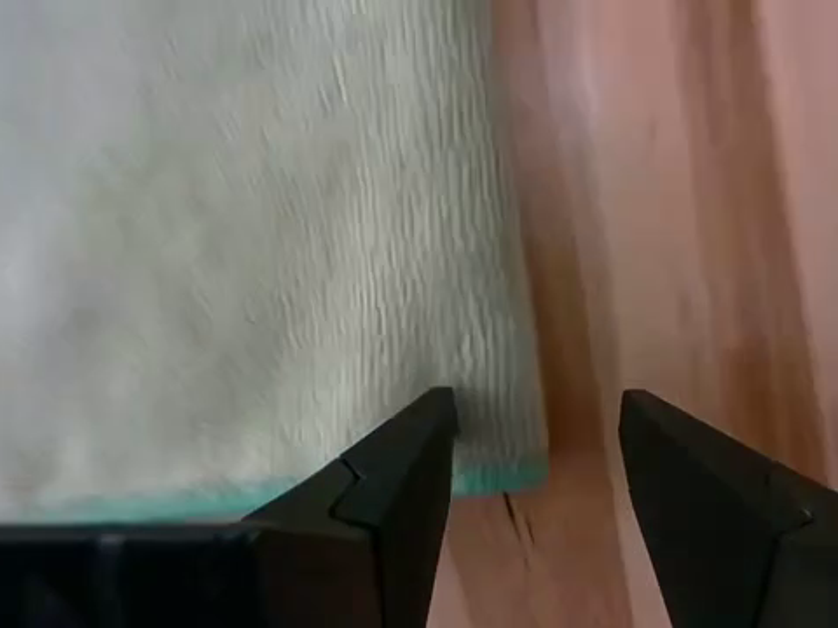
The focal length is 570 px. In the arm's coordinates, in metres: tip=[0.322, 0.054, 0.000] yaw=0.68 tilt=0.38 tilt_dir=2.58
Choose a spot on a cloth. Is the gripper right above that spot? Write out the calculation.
Cloth: pixel (233, 262)
Going straight down, the gripper lands at: (550, 412)
Gap right in the image ≈ -0.068 m
Gap up in the image ≈ 0.032 m
Image right, in the arm's axes = (cos(yaw), sin(yaw)) = (cos(0.68), sin(0.68)) = (0.778, 0.629)
Image up, in the arm's axes = (-sin(yaw), cos(yaw)) = (-0.629, 0.778)
Move = gap right * image right + gap up * image up = -0.068 * (0.778, 0.629) + 0.032 * (-0.629, 0.778) = (-0.073, -0.018) m
New position = tip + move = (0.322, 0.054) + (-0.073, -0.018) = (0.249, 0.036) m
Length of the move = sqrt((-0.073)^2 + (-0.018)^2) = 0.075 m
Lined up (within 0.02 m)? 0.075 >= 0.02, so no
